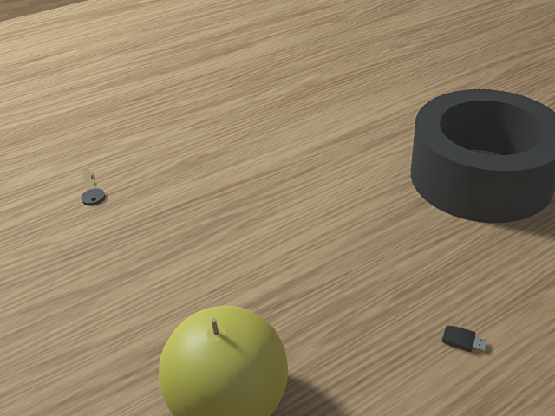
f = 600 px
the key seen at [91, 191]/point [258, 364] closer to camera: point [258, 364]
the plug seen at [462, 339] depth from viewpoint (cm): 34.9
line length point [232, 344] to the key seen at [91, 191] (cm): 24.7
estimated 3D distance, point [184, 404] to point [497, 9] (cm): 63.6
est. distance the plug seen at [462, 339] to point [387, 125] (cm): 24.5
